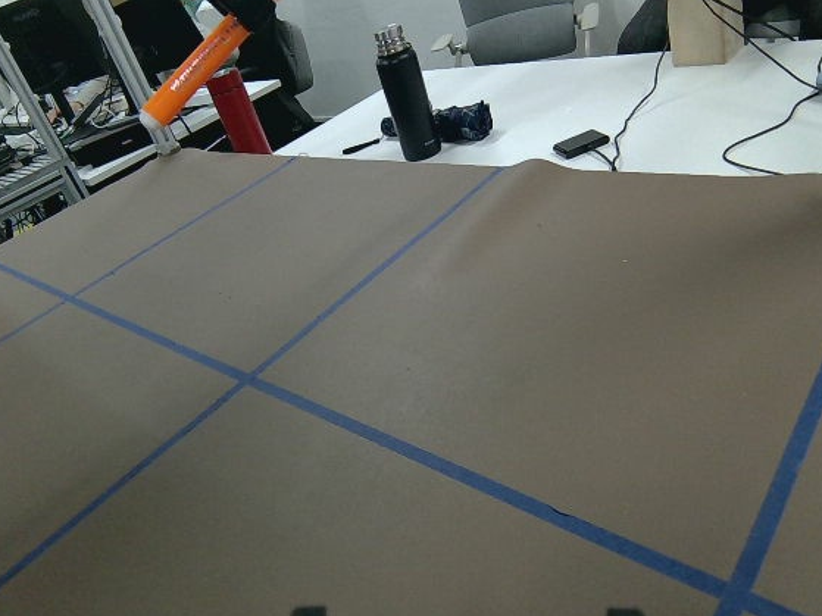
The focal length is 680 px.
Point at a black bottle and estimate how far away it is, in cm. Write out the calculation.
Pixel: (399, 69)
Opposite edges: (386, 98), (423, 87)
Span in the image = √((423 − 386)² + (98 − 87)²) = 39 px
Actual span ≈ 6.5 cm
Distance from the camera = focal length × actual span ÷ span in the image = 680 × 6.5 ÷ 39 = 113.3 cm
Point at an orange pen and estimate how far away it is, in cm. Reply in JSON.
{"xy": [228, 34], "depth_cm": 36.0}
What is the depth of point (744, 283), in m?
0.501
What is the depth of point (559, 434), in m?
0.429
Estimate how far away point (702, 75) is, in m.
1.160
